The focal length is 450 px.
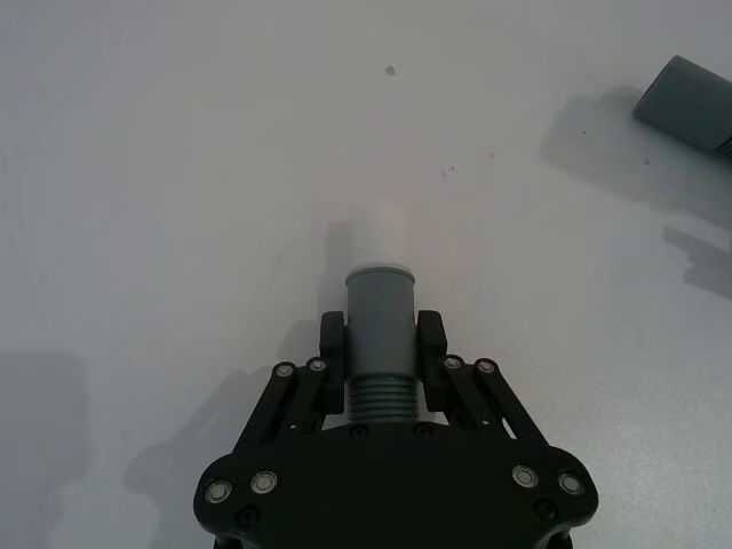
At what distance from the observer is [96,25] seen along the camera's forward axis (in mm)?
232

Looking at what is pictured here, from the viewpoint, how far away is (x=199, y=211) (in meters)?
0.203

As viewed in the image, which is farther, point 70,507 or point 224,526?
point 70,507

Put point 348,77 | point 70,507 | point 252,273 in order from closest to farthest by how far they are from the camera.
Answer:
1. point 70,507
2. point 252,273
3. point 348,77

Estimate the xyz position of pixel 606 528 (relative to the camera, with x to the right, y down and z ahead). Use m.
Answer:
(0.098, 0.102, 0.181)

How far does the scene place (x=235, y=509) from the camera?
99 mm

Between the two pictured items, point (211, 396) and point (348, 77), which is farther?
point (348, 77)

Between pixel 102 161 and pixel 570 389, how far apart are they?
236 millimetres

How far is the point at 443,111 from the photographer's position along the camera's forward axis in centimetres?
25.4

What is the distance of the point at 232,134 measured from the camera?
0.222 metres

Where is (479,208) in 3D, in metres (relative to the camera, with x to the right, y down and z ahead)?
(0.059, -0.035, 0.232)

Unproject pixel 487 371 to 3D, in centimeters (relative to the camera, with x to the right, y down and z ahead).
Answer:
(4.2, 3.2, 15.3)

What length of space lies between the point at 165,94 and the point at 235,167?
55mm

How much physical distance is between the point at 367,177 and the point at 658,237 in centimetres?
16.3

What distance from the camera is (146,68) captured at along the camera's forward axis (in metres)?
0.228

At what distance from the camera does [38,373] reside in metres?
0.166

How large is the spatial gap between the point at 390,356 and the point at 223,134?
14.0cm

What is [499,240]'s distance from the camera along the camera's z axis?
0.227m

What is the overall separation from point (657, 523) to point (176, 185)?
253 millimetres

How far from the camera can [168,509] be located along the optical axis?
0.516 feet

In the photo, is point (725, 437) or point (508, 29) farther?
point (508, 29)

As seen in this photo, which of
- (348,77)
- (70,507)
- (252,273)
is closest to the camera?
(70,507)
